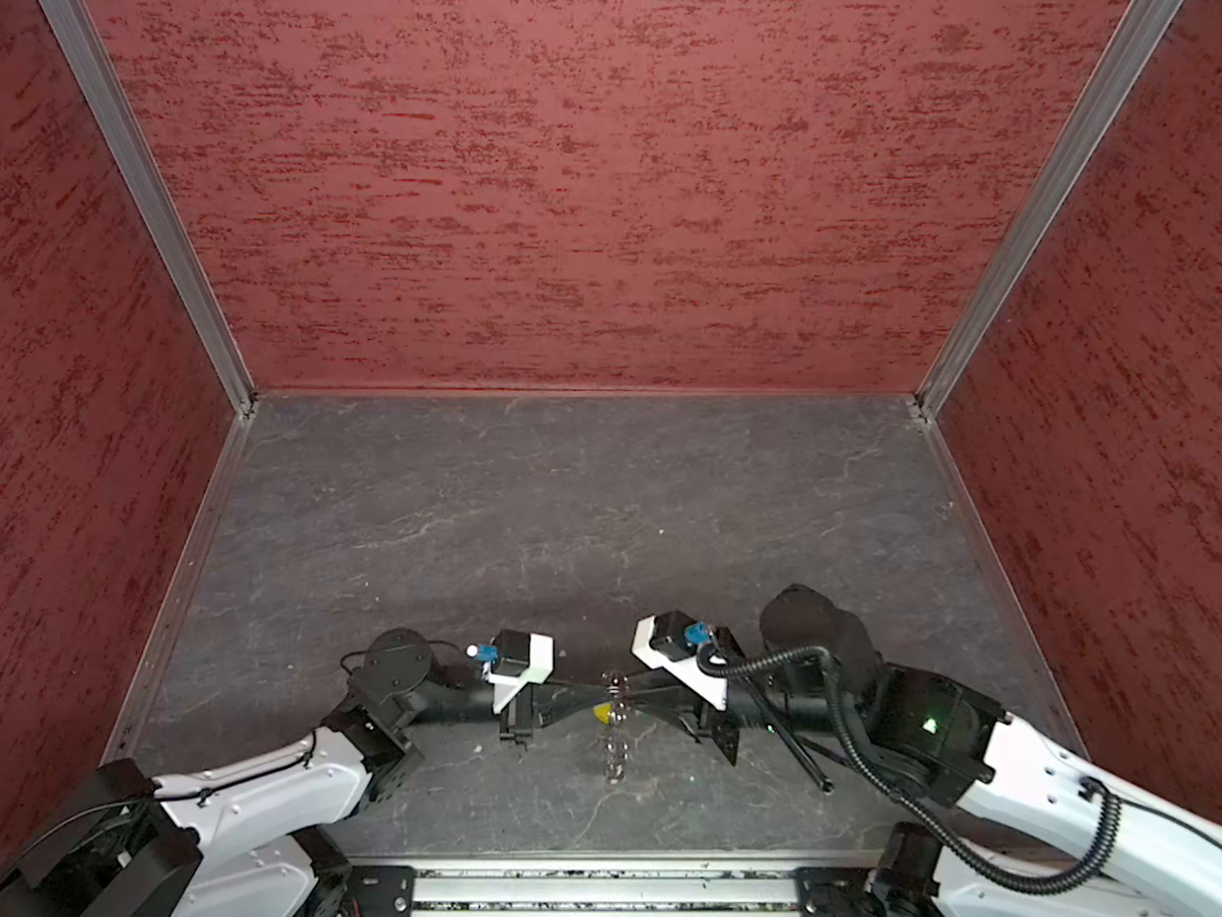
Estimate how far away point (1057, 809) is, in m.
0.468
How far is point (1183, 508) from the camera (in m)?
0.777
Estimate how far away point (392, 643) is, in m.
0.613
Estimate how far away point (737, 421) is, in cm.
121.6
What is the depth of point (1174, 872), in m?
0.427
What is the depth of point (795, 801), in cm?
82.9
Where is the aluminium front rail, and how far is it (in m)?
(765, 901), 0.766 m
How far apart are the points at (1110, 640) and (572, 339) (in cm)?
82.7
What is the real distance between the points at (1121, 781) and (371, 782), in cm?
55.1
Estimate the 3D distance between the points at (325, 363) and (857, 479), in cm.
89.6
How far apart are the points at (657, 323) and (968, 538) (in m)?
0.577
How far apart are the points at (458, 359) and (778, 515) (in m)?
0.575
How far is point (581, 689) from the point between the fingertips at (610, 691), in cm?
3.2
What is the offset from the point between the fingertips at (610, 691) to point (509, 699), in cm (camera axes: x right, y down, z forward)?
-9.1, -0.9, -5.0
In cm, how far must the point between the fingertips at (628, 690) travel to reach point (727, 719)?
10.7
